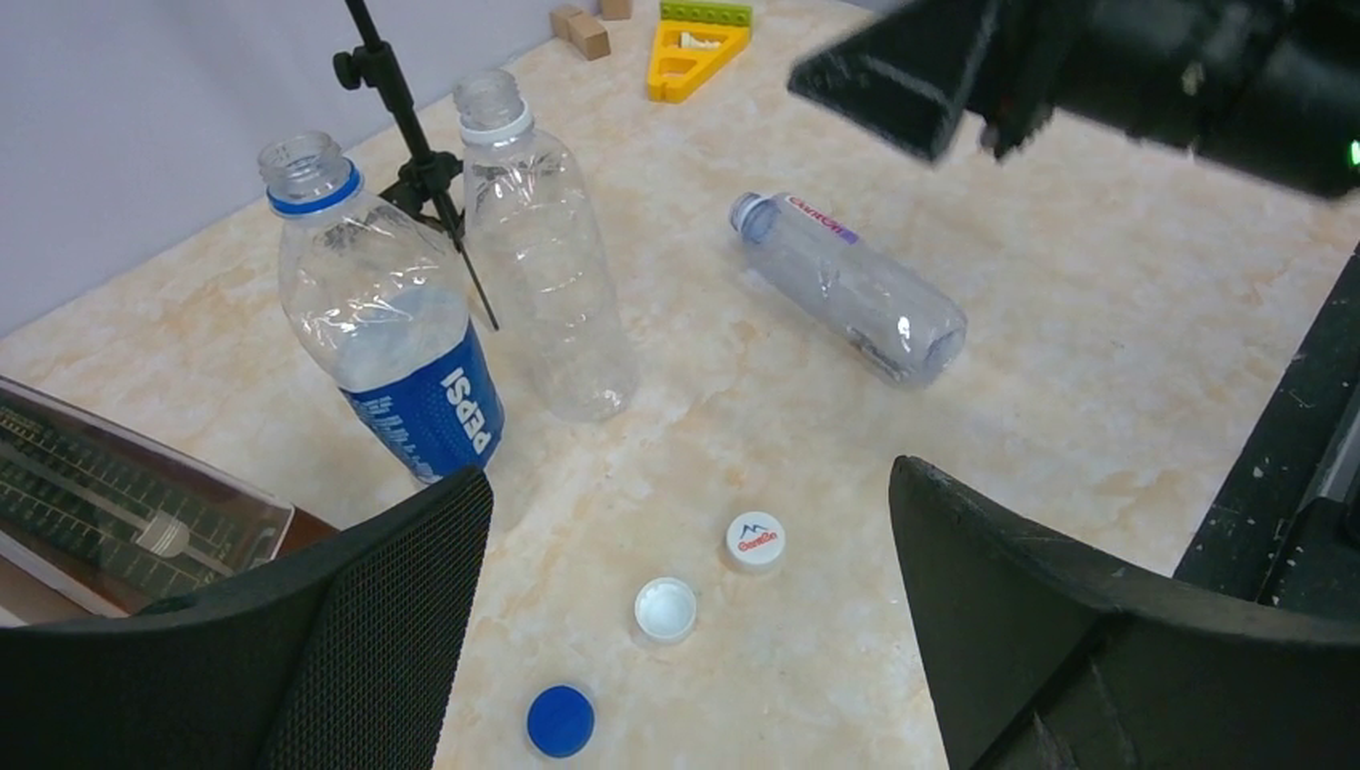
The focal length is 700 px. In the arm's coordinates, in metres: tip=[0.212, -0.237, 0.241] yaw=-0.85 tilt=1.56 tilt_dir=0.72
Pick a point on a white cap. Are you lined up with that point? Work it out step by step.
White cap: at (757, 530)
Going straight down, the gripper lands at: (730, 732)
Error right in the picture ≈ 0.019 m
Error up in the picture ≈ 0.095 m
Picture right, in the arm's axes = (cos(yaw), sin(yaw)) = (cos(-0.85), sin(-0.85)) = (0.660, -0.751)
Picture up, in the arm's axes = (-sin(yaw), cos(yaw)) = (0.751, 0.660)
Move = error right * picture right + error up * picture up = 0.019 * (0.660, -0.751) + 0.095 * (0.751, 0.660) = (0.084, 0.048) m
New position = tip + move = (0.212, -0.237) + (0.084, 0.048) = (0.296, -0.189) m
Length of the move = sqrt(0.084^2 + 0.048^2) = 0.097 m
Lined up (within 0.02 m)? 0.097 >= 0.02, so no
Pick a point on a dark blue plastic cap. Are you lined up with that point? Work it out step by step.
Dark blue plastic cap: at (558, 713)
Going straight down, the gripper lands at: (730, 732)
Error right in the picture ≈ -0.079 m
Error up in the picture ≈ 0.007 m
Picture right, in the arm's axes = (cos(yaw), sin(yaw)) = (cos(-0.85), sin(-0.85)) = (0.660, -0.751)
Picture up, in the arm's axes = (-sin(yaw), cos(yaw)) = (0.751, 0.660)
Move = error right * picture right + error up * picture up = -0.079 * (0.660, -0.751) + 0.007 * (0.751, 0.660) = (-0.047, 0.064) m
New position = tip + move = (0.212, -0.237) + (-0.047, 0.064) = (0.165, -0.173) m
Length of the move = sqrt((-0.047)^2 + 0.064^2) = 0.079 m
Lined up (within 0.02 m)? 0.079 >= 0.02, so no
